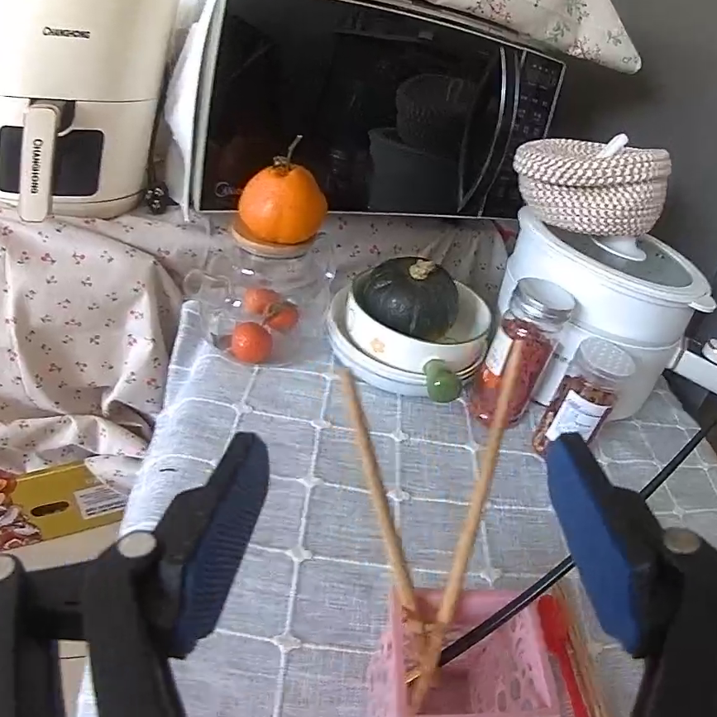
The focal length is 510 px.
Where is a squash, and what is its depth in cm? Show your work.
Pixel: (408, 294)
Opposite edges: (361, 277), (457, 312)
Apparent span = sqrt((457 - 361)**2 + (312 - 277)**2) = 102 px
True span ~ 10.5 cm
Depth = focal length * true span / apparent span = 510 * 10.5 / 102 = 52.5 cm
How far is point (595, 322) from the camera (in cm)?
47.1
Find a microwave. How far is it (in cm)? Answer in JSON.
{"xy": [408, 103], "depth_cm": 55.3}
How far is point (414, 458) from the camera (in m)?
0.444
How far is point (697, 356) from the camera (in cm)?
51.1
